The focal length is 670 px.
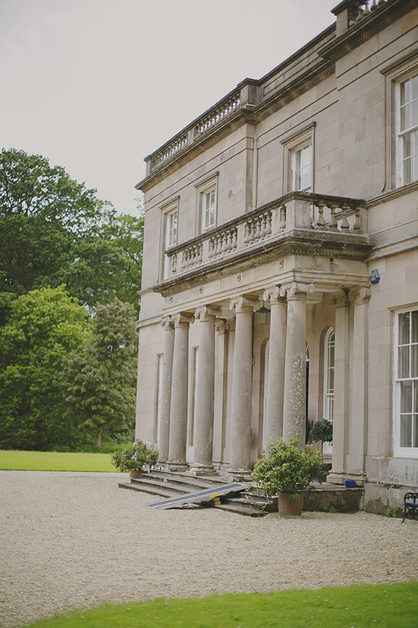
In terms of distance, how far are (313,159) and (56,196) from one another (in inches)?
1150

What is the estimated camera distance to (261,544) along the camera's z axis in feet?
28.6

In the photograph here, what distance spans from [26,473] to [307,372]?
9.78 m

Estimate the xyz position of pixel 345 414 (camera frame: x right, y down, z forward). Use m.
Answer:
(2.66, 1.95, 13.11)

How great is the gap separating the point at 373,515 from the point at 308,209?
562 centimetres

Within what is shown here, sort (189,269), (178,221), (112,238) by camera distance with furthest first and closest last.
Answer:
(112,238) → (178,221) → (189,269)

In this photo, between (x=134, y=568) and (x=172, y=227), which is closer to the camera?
(x=134, y=568)

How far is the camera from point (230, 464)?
546 inches

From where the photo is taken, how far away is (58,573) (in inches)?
277

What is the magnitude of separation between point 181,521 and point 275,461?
183 cm

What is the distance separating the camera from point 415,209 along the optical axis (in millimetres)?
11977

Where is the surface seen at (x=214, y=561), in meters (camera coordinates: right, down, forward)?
(0.07, 2.82, 7.68)

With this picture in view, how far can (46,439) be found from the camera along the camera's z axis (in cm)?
3869

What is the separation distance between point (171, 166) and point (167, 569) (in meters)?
16.7

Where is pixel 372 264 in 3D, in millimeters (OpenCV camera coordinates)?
(3117, -945, 12836)

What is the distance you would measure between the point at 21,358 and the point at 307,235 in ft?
93.9

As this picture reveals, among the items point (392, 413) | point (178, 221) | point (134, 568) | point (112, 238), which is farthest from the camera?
point (112, 238)

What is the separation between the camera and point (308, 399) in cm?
1495

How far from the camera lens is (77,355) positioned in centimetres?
3656

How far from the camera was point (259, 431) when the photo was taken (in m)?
17.0

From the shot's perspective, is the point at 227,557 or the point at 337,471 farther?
the point at 337,471

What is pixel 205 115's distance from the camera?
1986 cm
